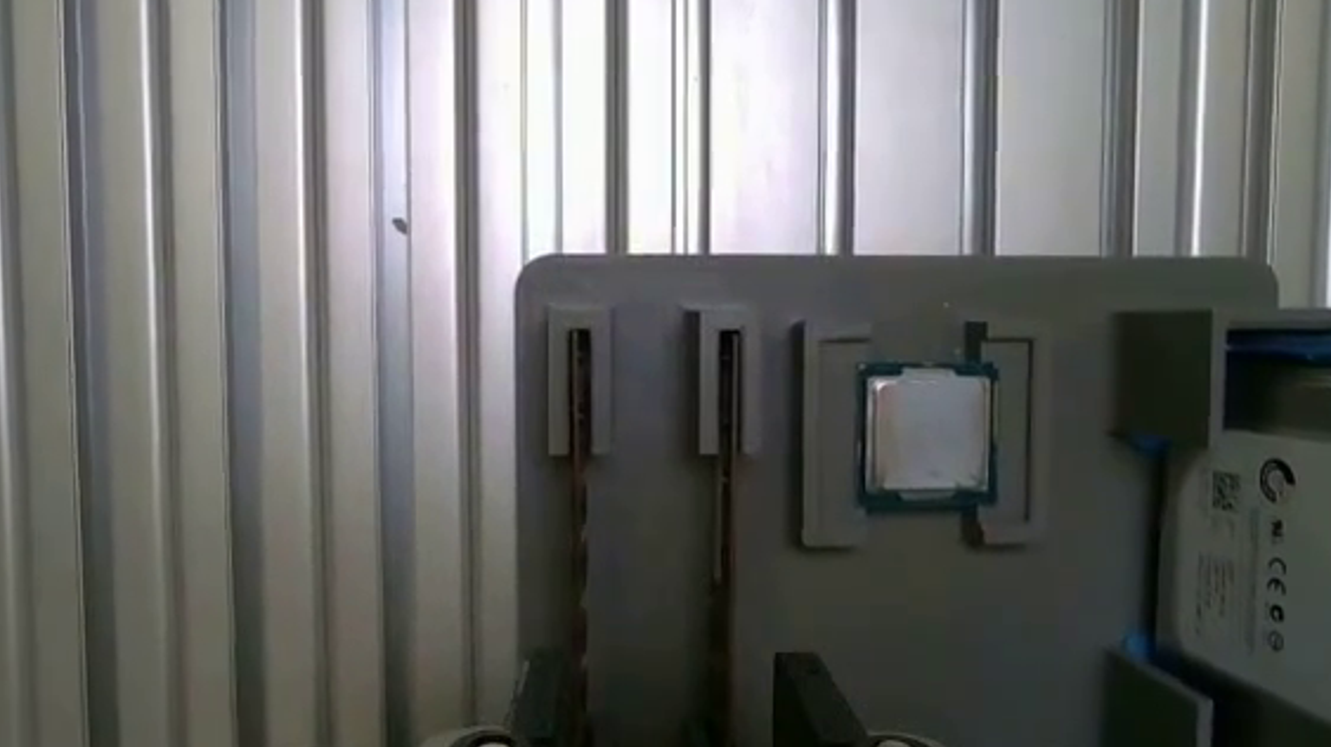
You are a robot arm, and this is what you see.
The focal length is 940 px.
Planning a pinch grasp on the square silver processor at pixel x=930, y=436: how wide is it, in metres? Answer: 0.033 m.
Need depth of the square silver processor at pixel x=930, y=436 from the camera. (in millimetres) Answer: 239 mm.
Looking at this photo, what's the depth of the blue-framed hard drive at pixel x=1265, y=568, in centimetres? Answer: 21.2 cm.
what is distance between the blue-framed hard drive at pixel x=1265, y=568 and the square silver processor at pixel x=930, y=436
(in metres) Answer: 0.079 m.
